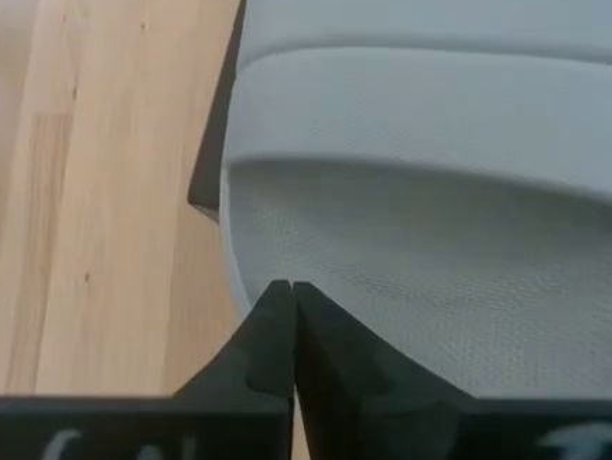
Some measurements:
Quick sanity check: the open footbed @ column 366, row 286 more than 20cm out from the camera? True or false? false
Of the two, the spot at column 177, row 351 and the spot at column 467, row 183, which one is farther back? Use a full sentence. In terms of distance to the camera, between the spot at column 177, row 351 and the spot at column 467, row 183 the larger belongs to the spot at column 177, row 351.
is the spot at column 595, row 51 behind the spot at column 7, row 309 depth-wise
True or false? false
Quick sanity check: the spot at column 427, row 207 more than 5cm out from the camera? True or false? true
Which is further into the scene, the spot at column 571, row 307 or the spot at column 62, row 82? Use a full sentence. When the spot at column 571, row 307 and the spot at column 62, row 82 are compared by camera distance, the farther is the spot at column 62, row 82.
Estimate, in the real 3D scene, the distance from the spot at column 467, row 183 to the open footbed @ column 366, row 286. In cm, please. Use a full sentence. The segment joining the spot at column 467, row 183 and the open footbed @ column 366, row 286 has a length of 3.3cm.
